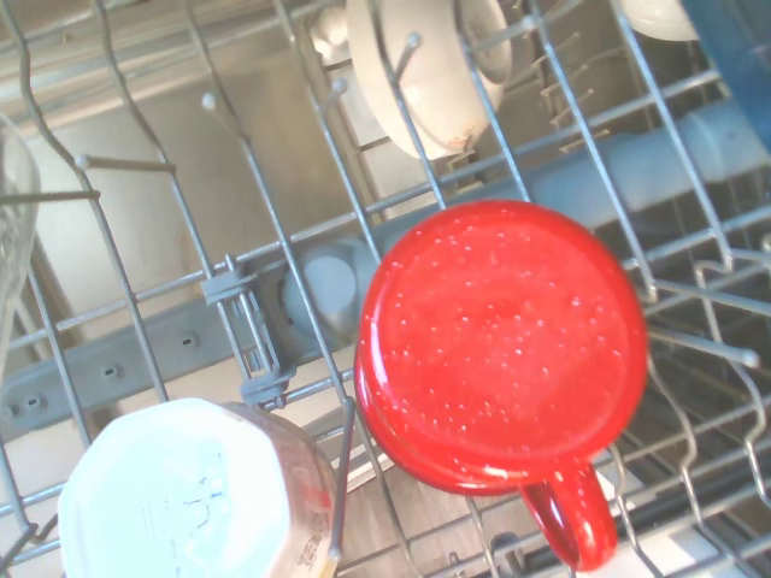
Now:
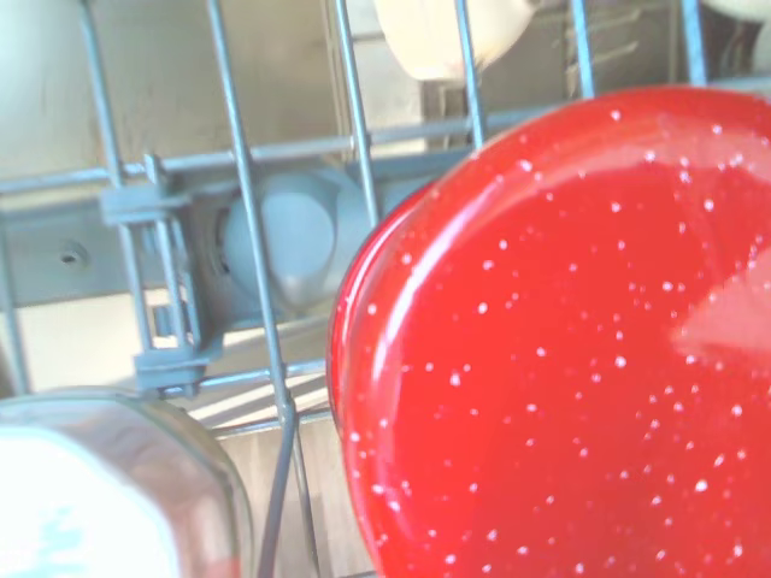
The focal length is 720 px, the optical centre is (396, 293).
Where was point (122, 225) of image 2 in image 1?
[218, 302]
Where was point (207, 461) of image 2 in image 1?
[297, 433]
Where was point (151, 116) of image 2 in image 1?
[226, 245]
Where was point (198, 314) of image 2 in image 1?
[275, 351]
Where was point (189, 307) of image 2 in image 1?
[269, 347]
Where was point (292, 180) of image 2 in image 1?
[320, 249]
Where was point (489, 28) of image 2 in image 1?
[470, 111]
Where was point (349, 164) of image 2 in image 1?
[359, 231]
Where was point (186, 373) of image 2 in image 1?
[274, 390]
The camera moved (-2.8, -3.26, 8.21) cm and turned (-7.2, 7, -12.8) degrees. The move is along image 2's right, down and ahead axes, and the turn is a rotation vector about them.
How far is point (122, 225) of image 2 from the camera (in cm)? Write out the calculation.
Match in image 1: (218, 302)
Lens distortion: small
With the camera's turn undone = (218, 302) rotated by (7.2, -7, 12.8) degrees = (133, 158)
Parallax in y = 158 − 225 = -67 px
Pixels from centre = 158 − 293 = -135 px
Depth = (focal length × move down − pixels from centre × move ahead) / parallax = (720 × (-3.26) − (-135) × 8.21) / (-67) = (-2347.2 − (-1108.35)) / (-67) = -1238.85 / (-67) = 18.5 cm
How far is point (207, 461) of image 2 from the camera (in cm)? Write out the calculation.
Match in image 1: (297, 433)
Lens distortion: small
With the camera's turn undone = (297, 433) rotated by (7.2, -7, 12.8) degrees = (189, 309)
Parallax in y = 309 − 461 = -152 px
Pixels from centre = 309 − 293 = 16 px
Depth = (focal length × move down − pixels from centre × move ahead) / parallax = (720 × (-3.26) − 16 × 8.21) / (-152) = (-2347.2 − 131.36) / (-152) = -2478.56 / (-152) = 16.3 cm
